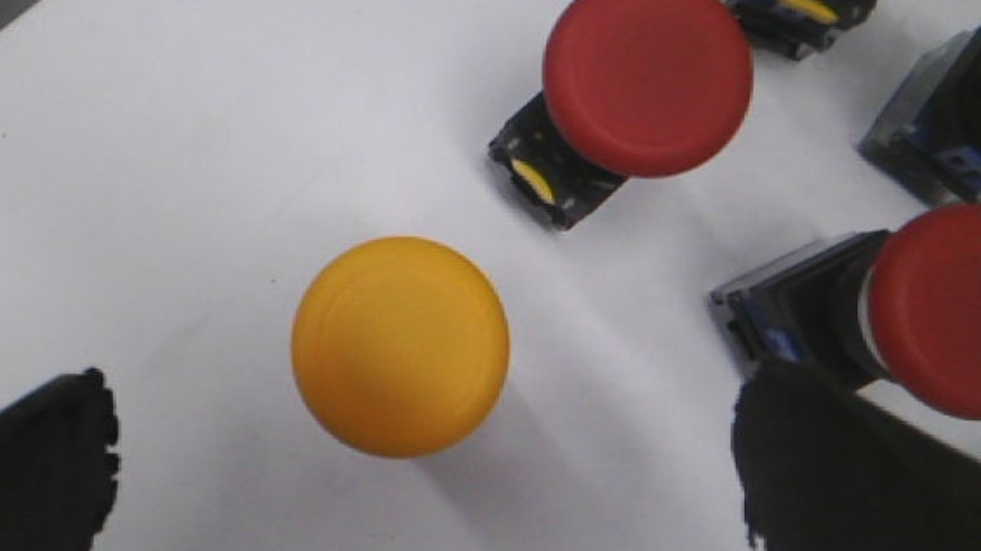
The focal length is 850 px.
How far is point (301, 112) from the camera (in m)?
0.23
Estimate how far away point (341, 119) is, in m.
0.23
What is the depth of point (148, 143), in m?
0.22
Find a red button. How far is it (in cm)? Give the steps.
Pixel: (646, 58)
Opposite edges: (543, 75), (752, 75)
Span in pixels = 752 − 543 = 209 px
True span ≈ 3.8 cm
Depth = focal length × true span ÷ span in pixels = 850 × 3.8 ÷ 209 = 15.5 cm
